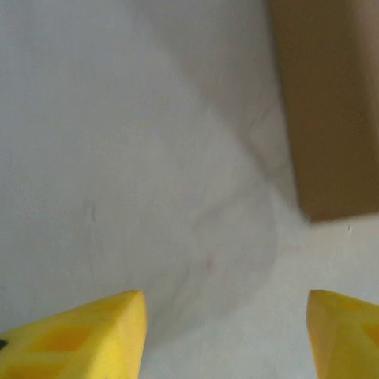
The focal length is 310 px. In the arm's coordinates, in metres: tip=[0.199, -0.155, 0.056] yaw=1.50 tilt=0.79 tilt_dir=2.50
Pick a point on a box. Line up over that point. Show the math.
Box: at (378, 103)
Going straight down, the gripper lands at: (179, 291)
Gap right in the picture ~ 0.058 m
Gap up in the picture ~ 0.071 m
Picture right, in the arm's axes = (cos(yaw), sin(yaw)) = (cos(1.50), sin(1.50)) = (0.071, 0.997)
Picture up, in the arm's axes = (-sin(yaw), cos(yaw)) = (-0.997, 0.071)
Move = gap right * picture right + gap up * picture up = 0.058 * (0.071, 0.997) + 0.071 * (-0.997, 0.071) = (-0.067, 0.063) m
New position = tip + move = (0.199, -0.155) + (-0.067, 0.063) = (0.132, -0.092) m
Distance to move = sqrt((-0.067)**2 + 0.063**2) = 0.092 m
Lined up before moving (within 0.02 m)? 0.092 >= 0.02, so no
